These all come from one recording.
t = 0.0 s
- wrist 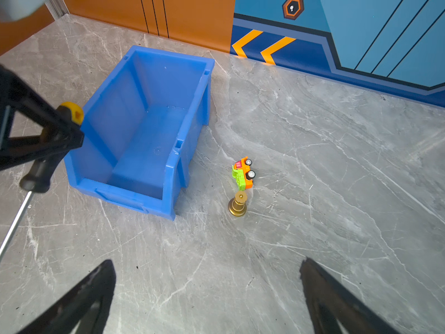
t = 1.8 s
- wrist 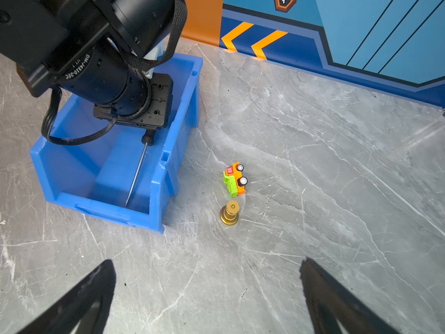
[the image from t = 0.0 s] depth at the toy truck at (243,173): 12.4 inches.
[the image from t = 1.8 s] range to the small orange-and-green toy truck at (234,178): 11.8 inches.
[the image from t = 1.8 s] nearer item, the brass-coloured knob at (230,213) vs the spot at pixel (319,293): The spot at pixel (319,293).
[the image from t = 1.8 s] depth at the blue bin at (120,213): 9.0 inches.
